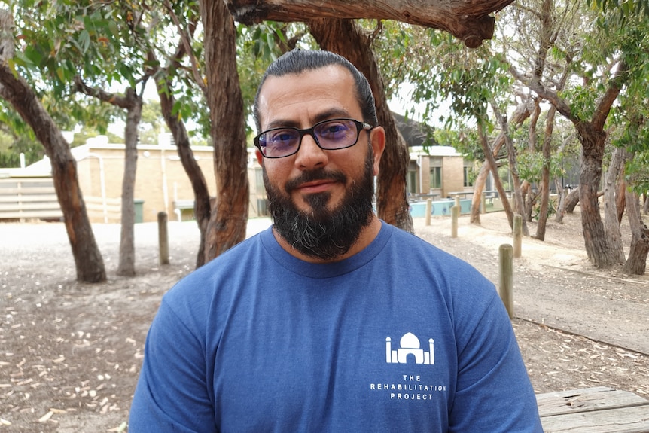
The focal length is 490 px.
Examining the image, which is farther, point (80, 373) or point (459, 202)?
point (459, 202)

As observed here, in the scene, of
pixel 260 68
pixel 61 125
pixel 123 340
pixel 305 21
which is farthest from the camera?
pixel 61 125

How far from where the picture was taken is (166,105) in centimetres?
757

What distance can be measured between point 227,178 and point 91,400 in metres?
2.31

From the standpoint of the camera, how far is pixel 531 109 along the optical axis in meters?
13.3

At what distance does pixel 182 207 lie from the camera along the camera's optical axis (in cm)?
2134

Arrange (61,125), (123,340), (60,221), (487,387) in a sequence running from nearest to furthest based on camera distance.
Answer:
(487,387)
(123,340)
(61,125)
(60,221)

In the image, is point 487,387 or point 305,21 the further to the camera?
point 305,21

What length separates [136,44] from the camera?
564cm

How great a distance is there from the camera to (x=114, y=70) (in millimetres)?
6070

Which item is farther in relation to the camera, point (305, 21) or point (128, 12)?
point (128, 12)

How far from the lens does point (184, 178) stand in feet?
71.6

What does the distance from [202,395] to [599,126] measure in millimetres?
8803

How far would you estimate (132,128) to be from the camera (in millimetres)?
8781

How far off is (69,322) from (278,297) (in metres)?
5.96

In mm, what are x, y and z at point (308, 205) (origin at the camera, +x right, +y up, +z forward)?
(-48, 31, 1454)

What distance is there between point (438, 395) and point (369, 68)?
133 inches

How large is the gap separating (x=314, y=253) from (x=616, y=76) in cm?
737

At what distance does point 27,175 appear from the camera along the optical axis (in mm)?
20422

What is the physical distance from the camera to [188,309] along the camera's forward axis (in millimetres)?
1353

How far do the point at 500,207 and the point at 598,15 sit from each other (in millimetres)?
18888

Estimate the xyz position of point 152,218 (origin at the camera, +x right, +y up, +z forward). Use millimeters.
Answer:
(-7367, -97, 21172)

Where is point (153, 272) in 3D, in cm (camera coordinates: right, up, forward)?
(-321, -105, 930)
